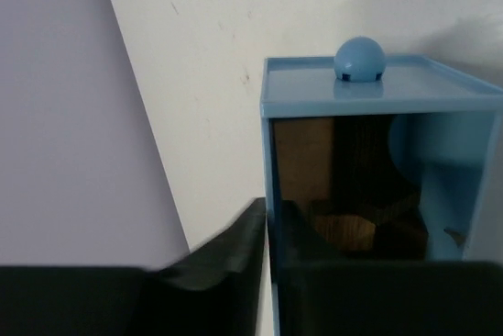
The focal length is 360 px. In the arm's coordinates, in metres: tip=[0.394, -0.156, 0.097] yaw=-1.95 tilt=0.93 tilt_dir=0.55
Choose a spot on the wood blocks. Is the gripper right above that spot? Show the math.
Wood blocks: at (306, 155)
Where the gripper would land: (307, 191)
Error right in the image: about 0.000 m
Error up in the image: about 0.017 m
Image right, in the arm's axes = (cos(yaw), sin(yaw)) = (cos(-1.95), sin(-1.95)) = (-0.370, -0.929)
Image up, in the arm's axes = (-sin(yaw), cos(yaw)) = (0.929, -0.370)
Move = error right * image right + error up * image up = 0.000 * (-0.370, -0.929) + 0.017 * (0.929, -0.370) = (0.016, -0.006) m
Target = tip + move = (0.394, -0.156) + (0.016, -0.006) = (0.410, -0.162) m
Distance to move = sqrt(0.016^2 + (-0.006)^2) = 0.017 m
Lined up (within 0.02 m)? 0.017 < 0.02, so yes
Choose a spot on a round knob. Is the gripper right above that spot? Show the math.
Round knob: at (359, 58)
Where the gripper would land: (307, 191)
Error right in the image: about 0.021 m
Error up in the image: about 0.059 m
Image right, in the arm's axes = (cos(yaw), sin(yaw)) = (cos(-1.95), sin(-1.95)) = (-0.370, -0.929)
Image up, in the arm's axes = (-sin(yaw), cos(yaw)) = (0.929, -0.370)
Move = error right * image right + error up * image up = 0.021 * (-0.370, -0.929) + 0.059 * (0.929, -0.370) = (0.047, -0.041) m
Target = tip + move = (0.394, -0.156) + (0.047, -0.041) = (0.441, -0.197) m
Distance to move = sqrt(0.047^2 + (-0.041)^2) = 0.062 m
Lined up (within 0.02 m)? 0.062 >= 0.02, so no
